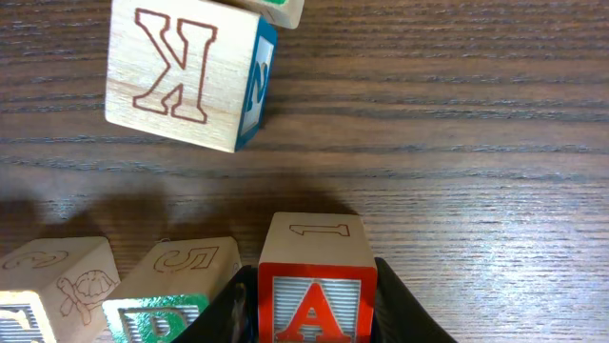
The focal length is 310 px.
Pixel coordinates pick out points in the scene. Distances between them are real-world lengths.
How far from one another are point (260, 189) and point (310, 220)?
0.066ft

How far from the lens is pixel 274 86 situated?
9.5 cm

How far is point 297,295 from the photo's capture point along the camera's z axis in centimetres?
7.5

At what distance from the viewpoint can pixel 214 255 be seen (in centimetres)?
10.0

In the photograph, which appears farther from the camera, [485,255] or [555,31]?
[485,255]

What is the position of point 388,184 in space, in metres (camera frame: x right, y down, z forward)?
(0.028, 0.004, 0.102)

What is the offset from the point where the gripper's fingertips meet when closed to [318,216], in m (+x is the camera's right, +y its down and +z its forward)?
(0.005, -0.019, 0.007)

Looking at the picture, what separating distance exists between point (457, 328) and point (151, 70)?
0.132 metres

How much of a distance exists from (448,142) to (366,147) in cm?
2.6

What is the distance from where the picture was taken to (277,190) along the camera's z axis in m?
0.104

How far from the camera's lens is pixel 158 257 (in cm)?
10.1

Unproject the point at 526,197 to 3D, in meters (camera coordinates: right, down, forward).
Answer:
(0.073, 0.008, 0.101)

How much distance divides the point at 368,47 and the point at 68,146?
0.103 m

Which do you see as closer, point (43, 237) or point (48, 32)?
point (48, 32)

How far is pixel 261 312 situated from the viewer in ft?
0.253

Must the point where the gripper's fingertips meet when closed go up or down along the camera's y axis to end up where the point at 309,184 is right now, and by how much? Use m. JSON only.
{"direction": "up", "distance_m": 0.030}

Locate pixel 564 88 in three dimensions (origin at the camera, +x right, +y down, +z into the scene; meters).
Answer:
(0.077, -0.025, 0.091)

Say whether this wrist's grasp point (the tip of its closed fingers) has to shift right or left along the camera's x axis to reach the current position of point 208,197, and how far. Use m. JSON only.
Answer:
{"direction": "left", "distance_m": 0.032}

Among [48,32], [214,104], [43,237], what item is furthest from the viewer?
[43,237]

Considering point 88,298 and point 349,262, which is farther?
point 88,298

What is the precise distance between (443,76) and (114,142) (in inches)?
4.21

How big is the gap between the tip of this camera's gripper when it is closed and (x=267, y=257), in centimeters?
2.4

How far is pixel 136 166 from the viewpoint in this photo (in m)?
0.104

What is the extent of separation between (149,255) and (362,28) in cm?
9.8

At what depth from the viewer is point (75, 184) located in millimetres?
107

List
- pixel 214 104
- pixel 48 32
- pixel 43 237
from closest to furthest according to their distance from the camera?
pixel 214 104 < pixel 48 32 < pixel 43 237

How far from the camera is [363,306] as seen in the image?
0.075 meters
